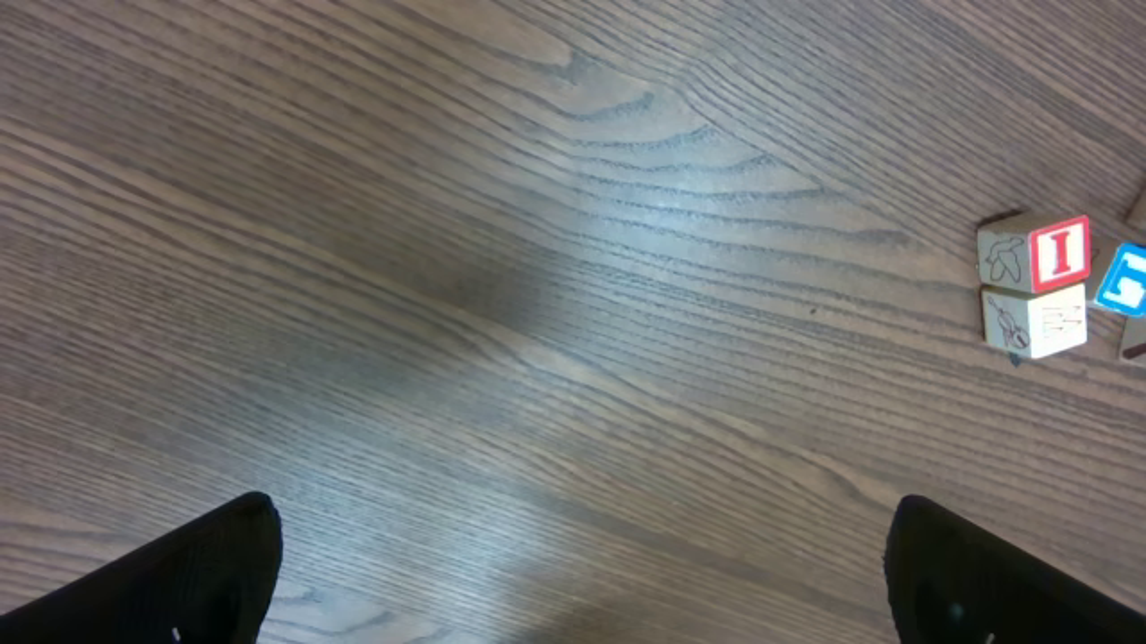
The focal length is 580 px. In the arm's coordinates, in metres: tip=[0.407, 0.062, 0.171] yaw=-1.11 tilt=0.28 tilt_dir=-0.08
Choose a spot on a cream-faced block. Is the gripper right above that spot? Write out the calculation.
Cream-faced block: pixel (1032, 322)
Going straight down, the gripper lands at: (517, 313)
Gap right in the picture ~ 0.243 m
Gap up in the picture ~ -0.003 m
Picture right, in the arm's axes = (cos(yaw), sin(yaw)) = (cos(-1.11), sin(-1.11)) = (0.445, -0.896)
Picture up, in the arm's axes = (-sin(yaw), cos(yaw)) = (0.896, 0.445)
Move = gap right * picture right + gap up * picture up = 0.243 * (0.445, -0.896) + (-0.003) * (0.896, 0.445) = (0.105, -0.219) m
New position = tip + move = (0.407, 0.062) + (0.105, -0.219) = (0.512, -0.157) m
Distance to move = sqrt(0.105**2 + (-0.219)**2) = 0.243 m
Lined up (within 0.02 m)? 0.243 >= 0.02, so no
